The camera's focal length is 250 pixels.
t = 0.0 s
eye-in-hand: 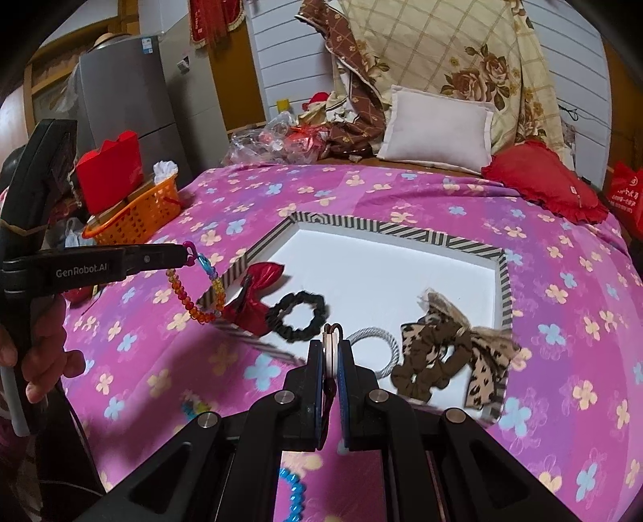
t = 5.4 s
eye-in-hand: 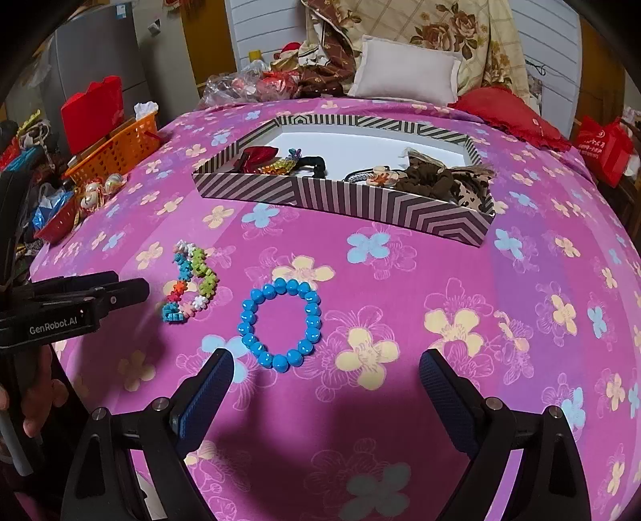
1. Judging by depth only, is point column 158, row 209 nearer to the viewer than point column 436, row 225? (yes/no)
no
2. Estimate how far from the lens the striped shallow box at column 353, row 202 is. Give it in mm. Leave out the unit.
209
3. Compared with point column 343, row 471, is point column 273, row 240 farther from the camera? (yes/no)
yes
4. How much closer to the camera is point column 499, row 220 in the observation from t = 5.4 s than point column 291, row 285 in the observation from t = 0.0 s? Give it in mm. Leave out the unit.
109
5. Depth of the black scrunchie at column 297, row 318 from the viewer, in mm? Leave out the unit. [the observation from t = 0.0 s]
280
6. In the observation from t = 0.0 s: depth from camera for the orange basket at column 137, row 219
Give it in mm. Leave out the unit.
499
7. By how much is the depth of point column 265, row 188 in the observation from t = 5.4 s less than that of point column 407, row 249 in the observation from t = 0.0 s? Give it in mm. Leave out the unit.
106
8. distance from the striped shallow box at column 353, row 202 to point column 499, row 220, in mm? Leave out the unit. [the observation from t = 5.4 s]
166
